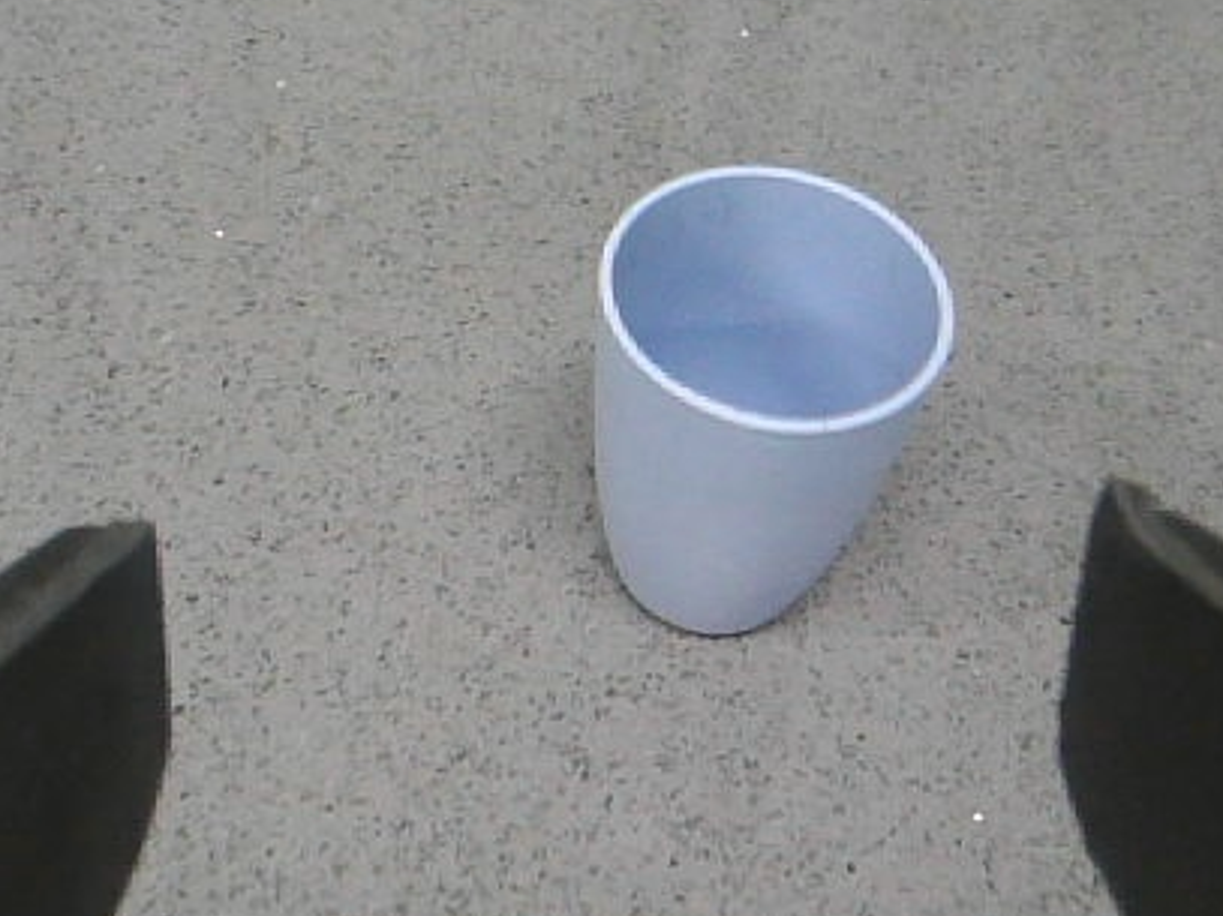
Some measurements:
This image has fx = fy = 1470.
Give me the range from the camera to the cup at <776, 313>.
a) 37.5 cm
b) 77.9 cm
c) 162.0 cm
a) 37.5 cm
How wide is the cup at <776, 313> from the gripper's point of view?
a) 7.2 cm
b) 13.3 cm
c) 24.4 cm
a) 7.2 cm
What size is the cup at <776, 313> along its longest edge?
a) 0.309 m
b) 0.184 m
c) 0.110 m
c) 0.110 m
